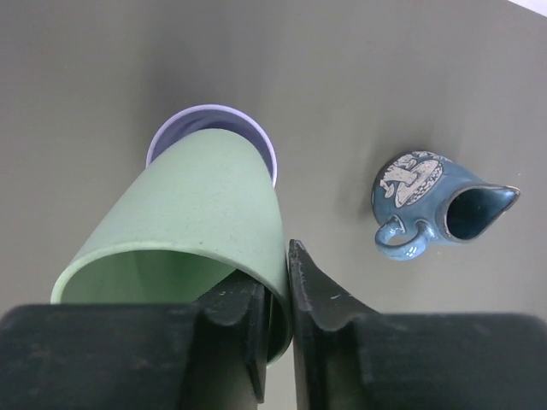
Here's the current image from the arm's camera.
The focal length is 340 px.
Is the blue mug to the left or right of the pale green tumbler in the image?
Right
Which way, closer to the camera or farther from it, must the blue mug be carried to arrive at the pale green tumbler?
Closer
